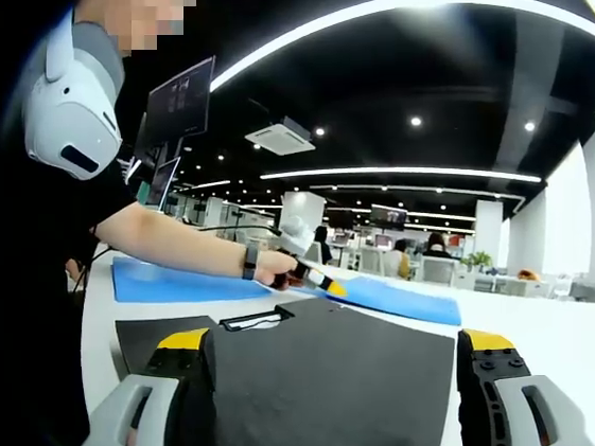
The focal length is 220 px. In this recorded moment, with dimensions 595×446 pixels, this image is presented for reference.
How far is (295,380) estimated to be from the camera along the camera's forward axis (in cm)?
14.3

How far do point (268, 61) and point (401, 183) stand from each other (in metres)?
4.38

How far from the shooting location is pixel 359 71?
220.6cm

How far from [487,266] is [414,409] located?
3829 mm

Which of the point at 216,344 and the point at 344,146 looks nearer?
the point at 216,344

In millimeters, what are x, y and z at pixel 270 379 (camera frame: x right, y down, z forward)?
(-25, 118, 139)

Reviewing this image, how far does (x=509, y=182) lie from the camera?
3.49m

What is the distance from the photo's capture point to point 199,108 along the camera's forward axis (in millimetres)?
812

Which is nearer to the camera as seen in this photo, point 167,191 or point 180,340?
point 180,340

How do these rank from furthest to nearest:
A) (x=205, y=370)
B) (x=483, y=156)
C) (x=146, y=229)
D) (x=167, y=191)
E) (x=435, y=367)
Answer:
(x=483, y=156) > (x=167, y=191) > (x=146, y=229) > (x=435, y=367) > (x=205, y=370)

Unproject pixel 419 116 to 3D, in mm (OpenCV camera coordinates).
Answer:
(1741, -1640, 2698)

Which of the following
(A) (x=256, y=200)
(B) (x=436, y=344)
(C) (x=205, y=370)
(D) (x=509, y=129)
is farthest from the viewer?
(A) (x=256, y=200)

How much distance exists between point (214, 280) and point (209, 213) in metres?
5.75

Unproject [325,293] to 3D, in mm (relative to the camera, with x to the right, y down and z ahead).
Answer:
(67, 179, 541)

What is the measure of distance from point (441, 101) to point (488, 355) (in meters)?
3.30

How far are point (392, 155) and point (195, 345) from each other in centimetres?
473.0

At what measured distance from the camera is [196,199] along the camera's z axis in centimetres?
593.9

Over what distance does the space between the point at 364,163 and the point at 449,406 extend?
5137mm

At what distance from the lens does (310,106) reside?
3.15 m

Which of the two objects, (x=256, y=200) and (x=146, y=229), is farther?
(x=256, y=200)

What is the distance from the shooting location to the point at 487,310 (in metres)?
0.41

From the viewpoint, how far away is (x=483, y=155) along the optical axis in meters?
2.99

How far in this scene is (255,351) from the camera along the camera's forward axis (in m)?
0.18
